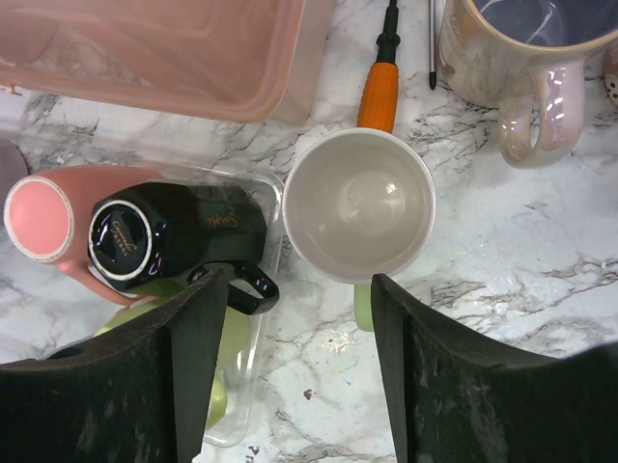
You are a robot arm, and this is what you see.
<question>In the left-right direction, how far is the orange-handled screwdriver located at [379, 103] from the fingers? In meters, please. Use a full sentence.</question>
<answer>Measured sideways from the fingers, the position of the orange-handled screwdriver located at [379, 103] is 0.054 m to the right.</answer>
<question>Along the gripper's pointing direction, how far is the fingertip plane from the black mug located at [159, 233]? In meters, please. Use a full sentence.</question>
<answer>Along the tool axis, the black mug located at [159, 233] sits beyond the tool tip by 0.056 m.</answer>
<question>To center the gripper on the black mug located at [159, 233], go left or right? Use a full sentence.</question>
<answer>Horizontally, the black mug located at [159, 233] is offset from the gripper to the left.</answer>
<question>Range to the orange-handled screwdriver located at [379, 103]? In meters, please. Use a full sentence.</question>
<answer>From the viewpoint of this photo, the orange-handled screwdriver located at [379, 103] is 0.264 m away.</answer>
